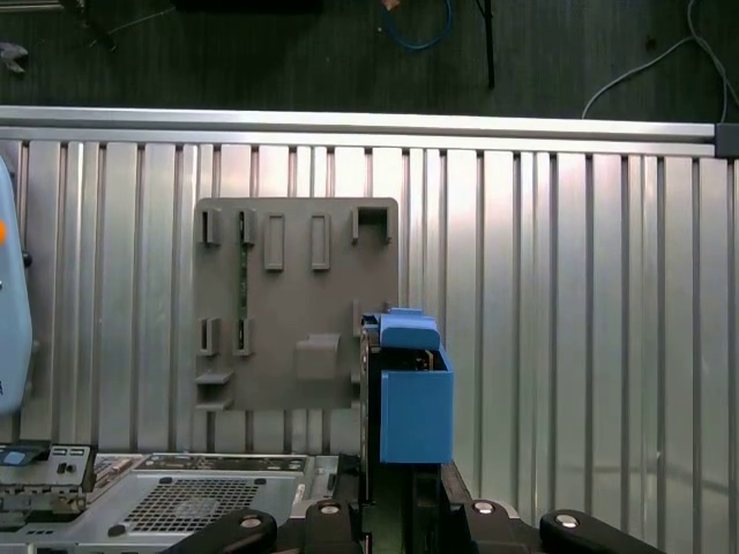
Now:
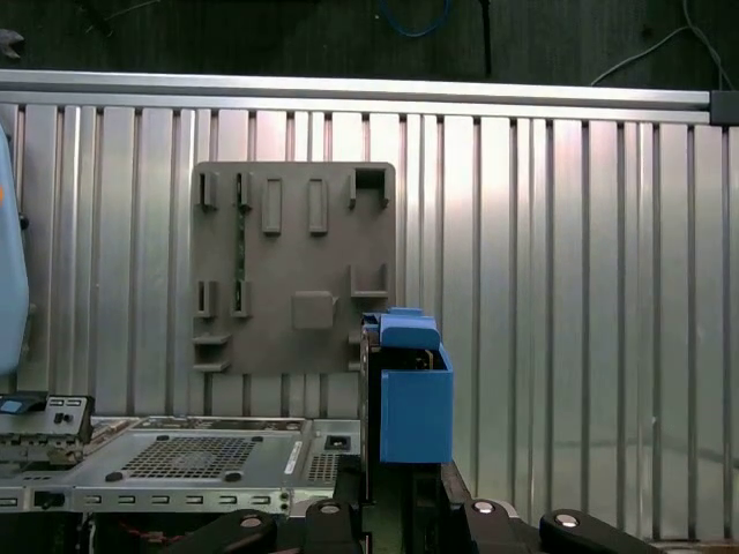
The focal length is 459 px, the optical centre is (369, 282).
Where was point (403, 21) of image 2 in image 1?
[406, 33]
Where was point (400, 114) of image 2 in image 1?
[402, 148]
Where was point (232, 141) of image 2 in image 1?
[235, 176]
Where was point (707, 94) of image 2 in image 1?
[712, 126]
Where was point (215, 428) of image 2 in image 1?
[218, 469]
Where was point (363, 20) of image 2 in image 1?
[365, 32]
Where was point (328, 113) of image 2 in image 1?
[330, 148]
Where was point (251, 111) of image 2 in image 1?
[253, 146]
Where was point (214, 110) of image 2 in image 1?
[216, 145]
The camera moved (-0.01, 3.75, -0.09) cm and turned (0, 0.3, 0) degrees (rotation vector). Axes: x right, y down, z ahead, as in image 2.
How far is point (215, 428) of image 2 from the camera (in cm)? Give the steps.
In image 1: (218, 469)
Lens distortion: small
With the camera's turn undone = (218, 469) rotated by (0, -0.3, 0) degrees = (215, 469)
Parallax in y = 469 − 428 = 41 px
Pixels from centre = 469 − 282 = 187 px
Depth = (focal length × move down − pixels from centre × move ahead) ÷ parallax = (459 × 3.75 − 187 × (-0.09)) ÷ 41 = (1721.25 − (-16.83)) ÷ 41 = 1738.08 ÷ 41 = 42.4 cm
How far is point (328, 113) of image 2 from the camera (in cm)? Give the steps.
In image 1: (330, 148)
Lens distortion: small
With the camera's turn undone = (330, 148) rotated by (0, -0.3, 0) degrees = (328, 148)
Parallax in y = 148 − 113 = 35 px
Pixels from centre = 148 − 282 = -134 px
Depth = (focal length × move down − pixels from centre × move ahead) ÷ parallax = (459 × 3.75 − (-134) × (-0.09)) ÷ 35 = (1721.25 − 12.06) ÷ 35 = 1709.19 ÷ 35 = 48.8 cm
